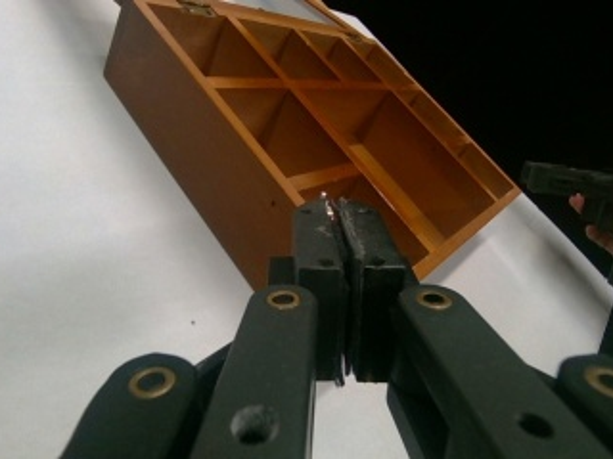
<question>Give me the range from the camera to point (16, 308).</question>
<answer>Looks like 13.6 cm.</answer>
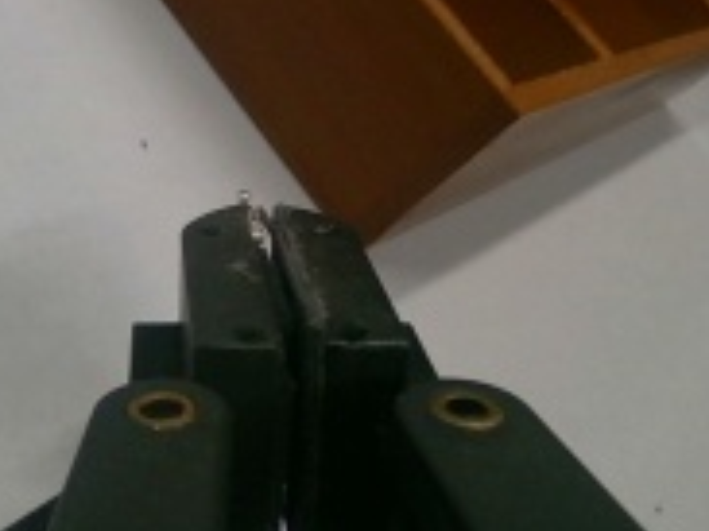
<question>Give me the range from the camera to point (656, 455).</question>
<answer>Looks like 23.2 cm.</answer>
